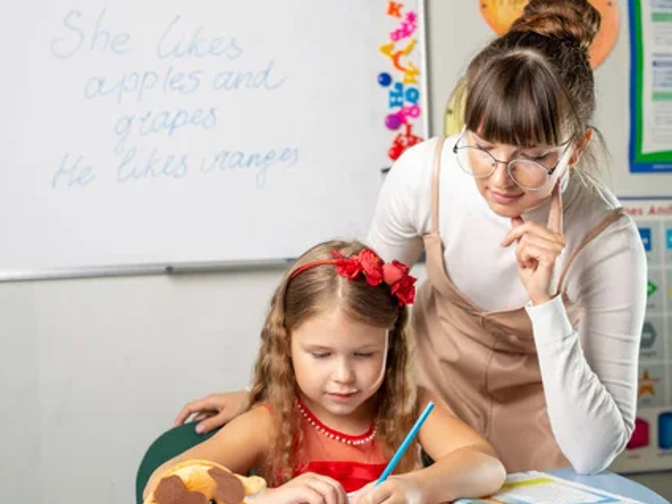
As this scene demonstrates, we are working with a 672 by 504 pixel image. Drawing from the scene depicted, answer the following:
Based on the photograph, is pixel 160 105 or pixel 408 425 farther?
pixel 160 105

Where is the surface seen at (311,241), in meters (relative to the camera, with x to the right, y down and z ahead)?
(-0.05, -0.02, 2.32)

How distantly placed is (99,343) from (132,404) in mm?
153

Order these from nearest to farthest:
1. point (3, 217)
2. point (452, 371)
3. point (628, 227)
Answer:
point (628, 227), point (452, 371), point (3, 217)

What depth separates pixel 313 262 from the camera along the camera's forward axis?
5.11 feet

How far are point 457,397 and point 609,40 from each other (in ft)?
3.66

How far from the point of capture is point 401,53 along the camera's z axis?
7.70 feet

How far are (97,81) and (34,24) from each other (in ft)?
0.55

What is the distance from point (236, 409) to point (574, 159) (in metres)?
0.65

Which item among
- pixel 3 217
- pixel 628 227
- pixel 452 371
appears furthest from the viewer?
pixel 3 217

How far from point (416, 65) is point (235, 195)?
0.51m

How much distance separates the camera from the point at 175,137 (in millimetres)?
2253

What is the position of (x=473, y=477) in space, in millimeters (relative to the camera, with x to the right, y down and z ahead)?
(172, 283, 1298)

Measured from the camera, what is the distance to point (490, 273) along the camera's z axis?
5.34ft

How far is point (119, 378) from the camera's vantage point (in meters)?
2.27

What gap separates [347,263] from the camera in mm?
1470

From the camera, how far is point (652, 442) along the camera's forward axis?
255 cm

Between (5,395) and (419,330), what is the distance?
933 mm

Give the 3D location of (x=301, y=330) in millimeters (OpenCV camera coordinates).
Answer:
(-49, 113, 1496)

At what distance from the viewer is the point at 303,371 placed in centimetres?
148

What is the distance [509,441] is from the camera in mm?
1749

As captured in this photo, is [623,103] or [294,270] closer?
[294,270]
